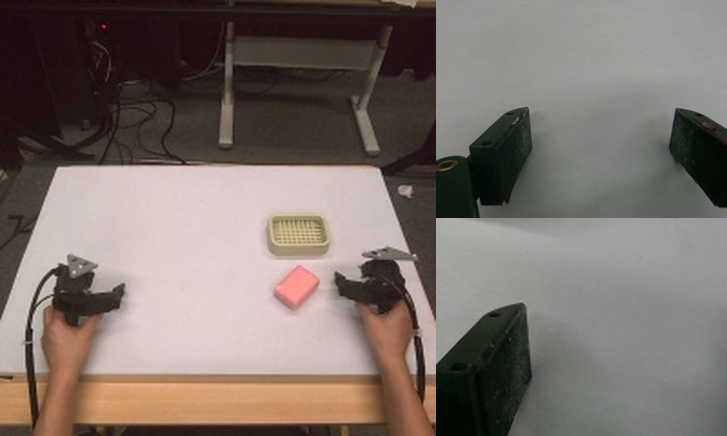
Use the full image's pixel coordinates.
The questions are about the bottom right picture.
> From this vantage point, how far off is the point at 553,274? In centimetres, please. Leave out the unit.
12.2
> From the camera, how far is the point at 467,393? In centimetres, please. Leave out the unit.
6.4
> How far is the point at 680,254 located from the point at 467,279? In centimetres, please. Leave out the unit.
7.4
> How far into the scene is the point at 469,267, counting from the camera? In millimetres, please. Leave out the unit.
125
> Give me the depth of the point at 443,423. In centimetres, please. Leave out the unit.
6.7
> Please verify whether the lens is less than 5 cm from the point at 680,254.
no
